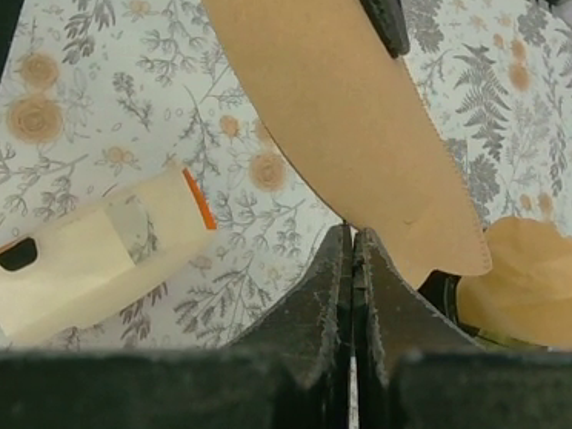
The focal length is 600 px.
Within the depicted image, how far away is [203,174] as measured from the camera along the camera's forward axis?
551mm

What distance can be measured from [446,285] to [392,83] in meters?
0.274

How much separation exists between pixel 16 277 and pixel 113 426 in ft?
1.533

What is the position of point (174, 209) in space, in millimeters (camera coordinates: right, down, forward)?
(-78, -4, 442)

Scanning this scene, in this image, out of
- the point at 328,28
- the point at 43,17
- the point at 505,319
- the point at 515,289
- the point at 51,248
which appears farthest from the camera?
the point at 43,17

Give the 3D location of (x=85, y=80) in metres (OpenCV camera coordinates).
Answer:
(-0.165, -0.112, 0.514)

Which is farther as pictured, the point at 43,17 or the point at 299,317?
the point at 43,17

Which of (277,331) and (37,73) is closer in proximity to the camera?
(277,331)

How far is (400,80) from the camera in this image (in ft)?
0.551

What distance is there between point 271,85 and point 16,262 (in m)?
0.377

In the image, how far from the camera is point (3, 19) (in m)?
0.501

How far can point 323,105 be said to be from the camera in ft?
0.461

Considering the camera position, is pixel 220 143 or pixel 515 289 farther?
pixel 220 143

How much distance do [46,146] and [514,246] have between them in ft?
1.201

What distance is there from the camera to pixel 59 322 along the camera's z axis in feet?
1.533

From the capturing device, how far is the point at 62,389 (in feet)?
0.115

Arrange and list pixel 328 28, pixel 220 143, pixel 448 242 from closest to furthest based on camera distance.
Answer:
pixel 328 28, pixel 448 242, pixel 220 143

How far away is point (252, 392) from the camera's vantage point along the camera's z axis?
34mm

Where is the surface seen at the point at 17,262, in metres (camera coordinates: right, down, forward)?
(-0.188, 0.033, 0.454)

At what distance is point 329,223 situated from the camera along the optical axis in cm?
60.4

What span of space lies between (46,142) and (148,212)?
0.095 meters

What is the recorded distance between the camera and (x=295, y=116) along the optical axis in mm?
135

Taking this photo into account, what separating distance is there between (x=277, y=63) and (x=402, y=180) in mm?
52
